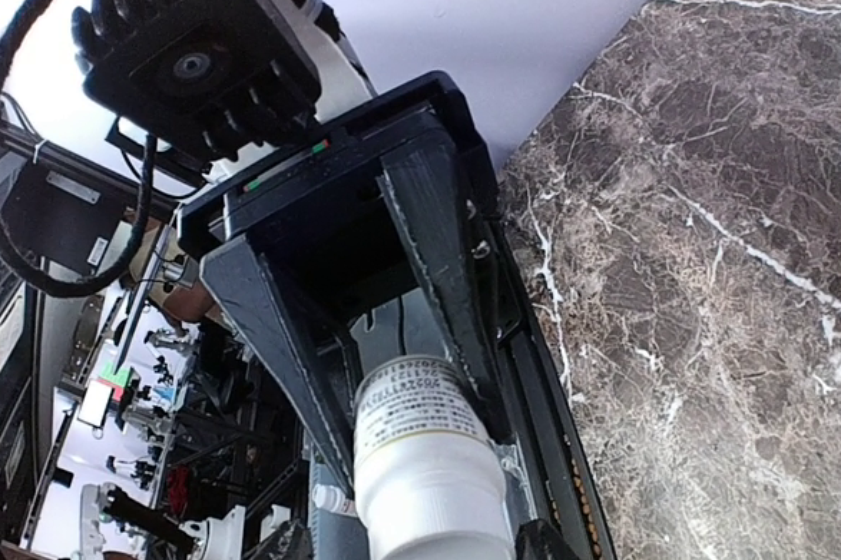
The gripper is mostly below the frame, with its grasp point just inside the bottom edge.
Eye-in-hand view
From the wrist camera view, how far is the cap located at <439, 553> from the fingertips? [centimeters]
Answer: 1.3 centimeters
